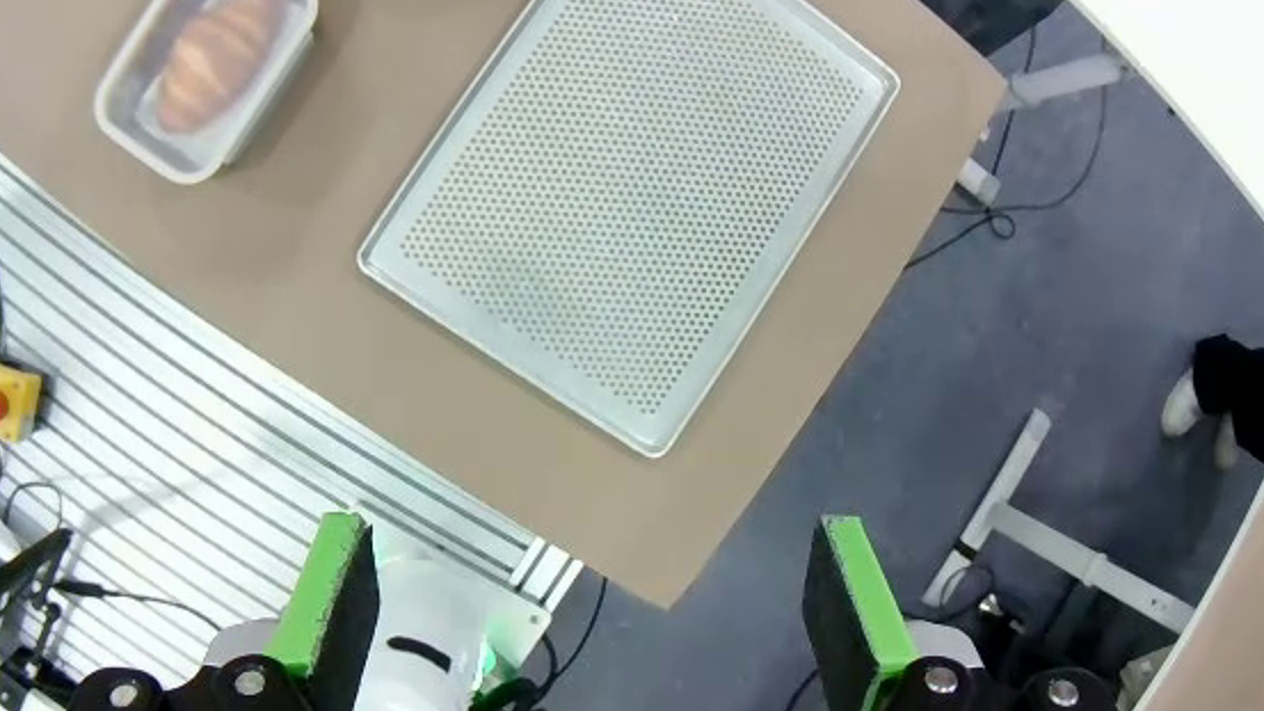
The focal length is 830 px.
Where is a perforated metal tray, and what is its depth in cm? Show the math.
Pixel: (600, 222)
Edges: (486, 68), (784, 267)
Size in pixels = sqrt((784 - 486)^2 + (267 - 68)^2) = 358 px
Actual size: about 30.4 cm
Distance from the camera = focal length * actual size / size in pixels = 830 * 30.4 / 358 = 70.5 cm
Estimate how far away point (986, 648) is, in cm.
168.9
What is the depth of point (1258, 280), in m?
1.791
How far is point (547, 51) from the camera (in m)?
0.672
